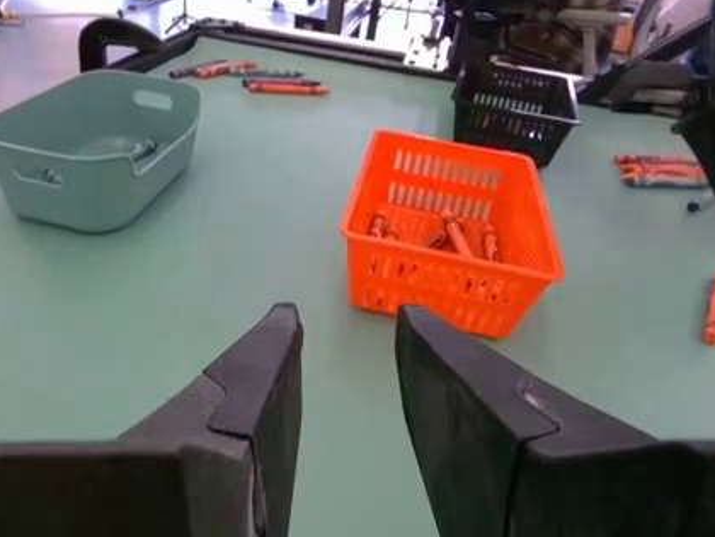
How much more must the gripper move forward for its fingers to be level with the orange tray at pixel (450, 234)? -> Approximately 0.270 metres.
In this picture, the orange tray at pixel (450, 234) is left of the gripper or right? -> It's right for the orange tray at pixel (450, 234).
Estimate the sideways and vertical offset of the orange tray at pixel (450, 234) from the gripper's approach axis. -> It's 0.096 metres right and 0.077 metres down in the gripper's frame.
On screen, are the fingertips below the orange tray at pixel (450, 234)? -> Yes.
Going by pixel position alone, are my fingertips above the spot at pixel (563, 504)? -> Yes.
